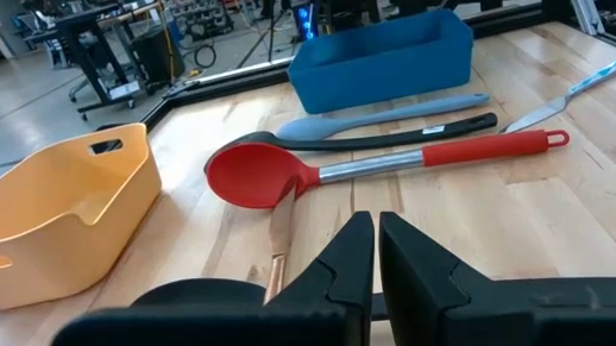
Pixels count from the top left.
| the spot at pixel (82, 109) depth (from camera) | 409 cm |
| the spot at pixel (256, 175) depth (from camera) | 39 cm |
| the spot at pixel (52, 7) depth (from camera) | 358 cm |
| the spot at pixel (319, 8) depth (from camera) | 66 cm |
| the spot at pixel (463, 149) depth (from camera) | 35 cm |
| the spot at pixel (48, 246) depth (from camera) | 32 cm |
